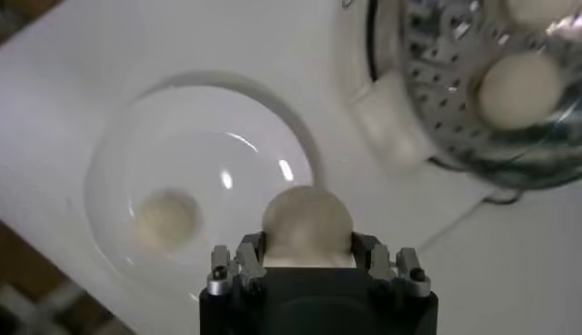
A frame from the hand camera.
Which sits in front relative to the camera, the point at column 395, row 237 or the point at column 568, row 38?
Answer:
The point at column 568, row 38.
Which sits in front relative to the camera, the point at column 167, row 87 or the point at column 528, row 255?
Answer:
The point at column 167, row 87.
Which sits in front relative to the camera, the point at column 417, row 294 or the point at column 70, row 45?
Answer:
The point at column 417, row 294.
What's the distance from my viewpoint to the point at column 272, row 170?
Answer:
The camera is 17.6 in from the point at column 272, row 170.
